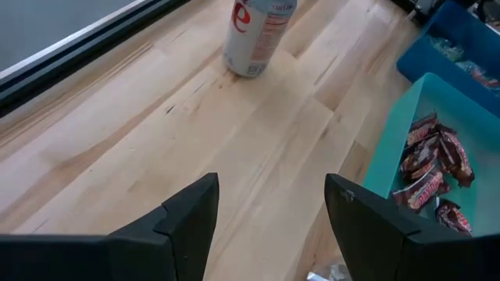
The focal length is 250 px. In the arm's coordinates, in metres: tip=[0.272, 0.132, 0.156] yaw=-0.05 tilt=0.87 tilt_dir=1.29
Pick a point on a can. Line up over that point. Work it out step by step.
Can: at (261, 16)
Where the gripper would land: (220, 238)
Gap right in the picture ≈ 0.017 m
Gap up in the picture ≈ 0.202 m
Picture right, in the arm's axes = (cos(yaw), sin(yaw)) = (cos(-0.05), sin(-0.05)) = (0.999, -0.050)
Picture up, in the arm's axes = (-sin(yaw), cos(yaw)) = (0.050, 0.999)
Move = gap right × picture right + gap up × picture up = 0.017 × (0.999, -0.050) + 0.202 × (0.050, 0.999) = (0.027, 0.201) m
Goal = tip + move = (0.272, 0.132) + (0.027, 0.201) = (0.299, 0.333) m
Length of the move = √(0.027² + 0.201²) = 0.203 m
Lined up before the move (within 0.02 m)? 0.203 ≥ 0.02, so no
